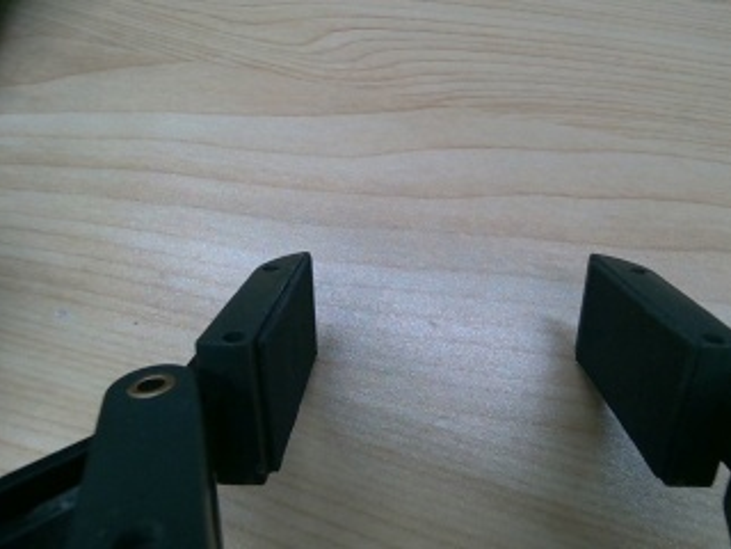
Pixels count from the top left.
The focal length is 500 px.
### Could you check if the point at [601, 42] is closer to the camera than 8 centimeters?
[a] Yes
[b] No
b

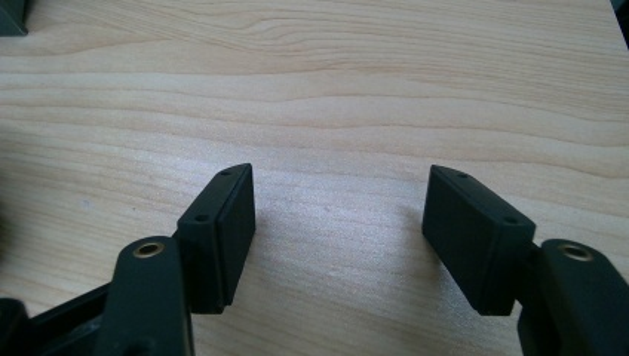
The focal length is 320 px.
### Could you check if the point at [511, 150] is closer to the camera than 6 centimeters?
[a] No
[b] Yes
a

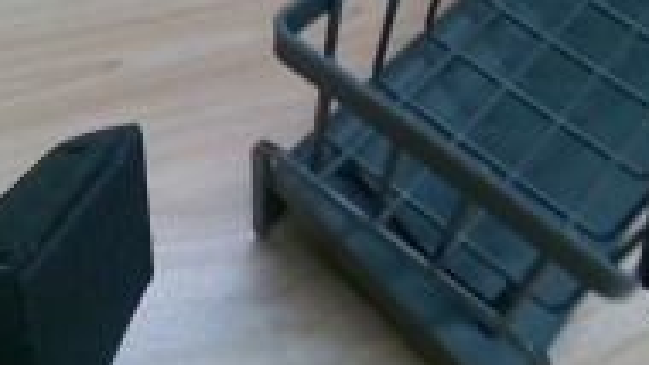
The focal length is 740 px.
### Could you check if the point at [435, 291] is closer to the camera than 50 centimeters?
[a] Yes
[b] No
a

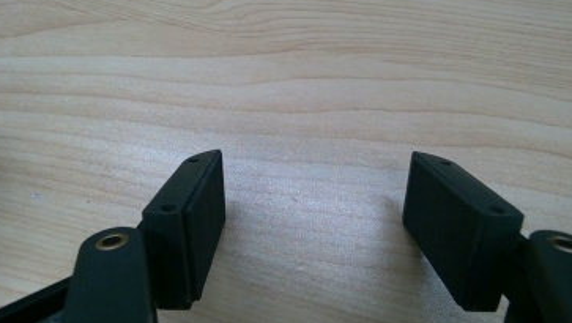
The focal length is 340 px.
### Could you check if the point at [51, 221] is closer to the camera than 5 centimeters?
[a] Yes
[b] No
b

